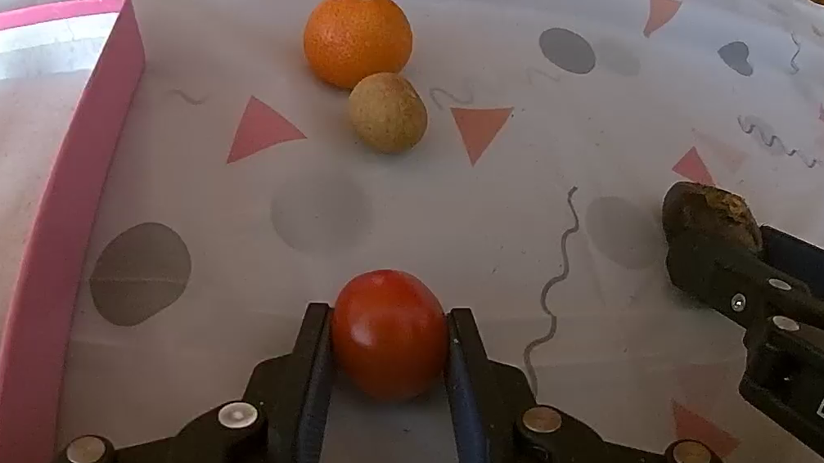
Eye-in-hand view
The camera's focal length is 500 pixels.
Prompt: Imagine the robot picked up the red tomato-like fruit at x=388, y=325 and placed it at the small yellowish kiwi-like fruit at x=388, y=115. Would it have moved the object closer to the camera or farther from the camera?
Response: farther

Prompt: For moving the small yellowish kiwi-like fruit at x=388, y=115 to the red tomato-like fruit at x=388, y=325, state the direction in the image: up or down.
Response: down

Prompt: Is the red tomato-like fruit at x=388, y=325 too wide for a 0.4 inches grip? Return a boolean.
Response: true

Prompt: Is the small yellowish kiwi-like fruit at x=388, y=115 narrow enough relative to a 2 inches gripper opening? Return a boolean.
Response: true

